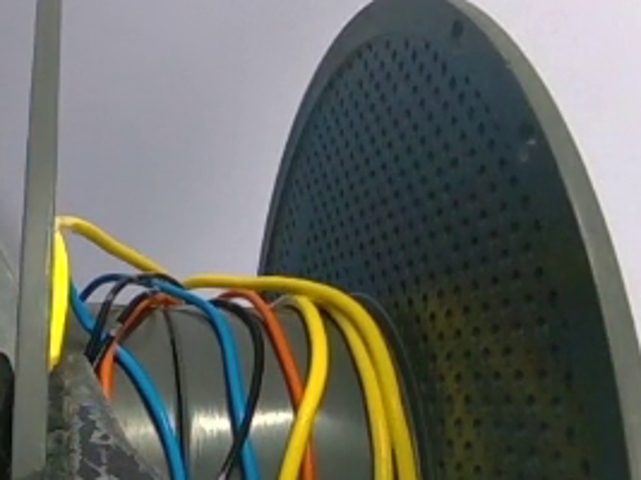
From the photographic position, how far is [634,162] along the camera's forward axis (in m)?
0.776

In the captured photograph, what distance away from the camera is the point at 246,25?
0.887 m

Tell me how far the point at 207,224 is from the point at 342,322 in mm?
713

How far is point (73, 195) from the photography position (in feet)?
3.114

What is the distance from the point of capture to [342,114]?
20.8cm

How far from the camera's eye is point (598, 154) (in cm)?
78.5

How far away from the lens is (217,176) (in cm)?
89.5

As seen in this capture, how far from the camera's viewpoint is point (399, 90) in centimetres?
18.7

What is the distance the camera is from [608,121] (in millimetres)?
784

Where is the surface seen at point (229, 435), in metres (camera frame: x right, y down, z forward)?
(-0.015, 0.032, 0.171)

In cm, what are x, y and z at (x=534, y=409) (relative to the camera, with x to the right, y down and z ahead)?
(2.8, 2.3, 15.0)

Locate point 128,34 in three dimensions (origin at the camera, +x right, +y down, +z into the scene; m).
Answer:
(-0.175, -0.187, 0.931)

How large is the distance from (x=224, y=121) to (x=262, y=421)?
0.733 meters

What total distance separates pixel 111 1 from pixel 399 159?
80.4 cm

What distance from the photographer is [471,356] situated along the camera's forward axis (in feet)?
0.542
